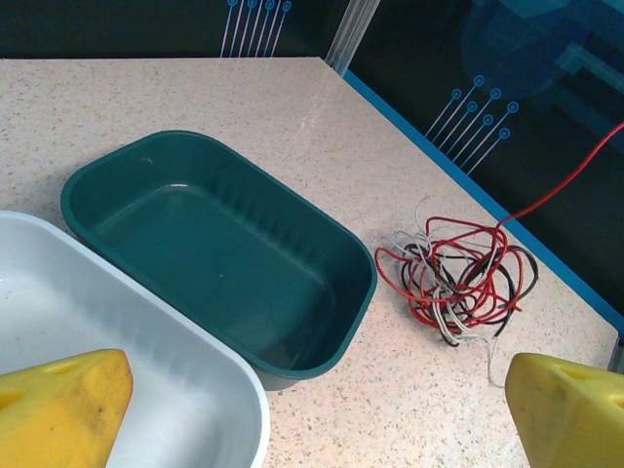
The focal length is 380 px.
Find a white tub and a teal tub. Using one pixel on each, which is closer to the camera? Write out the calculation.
White tub: at (147, 352), depth ≈ 27.4 cm
Teal tub: at (225, 249), depth ≈ 37.1 cm
Depths: 27.4 < 37.1
Closer to the camera: white tub
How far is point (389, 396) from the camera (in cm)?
34.0
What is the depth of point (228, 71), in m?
0.59
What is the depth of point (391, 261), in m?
0.46
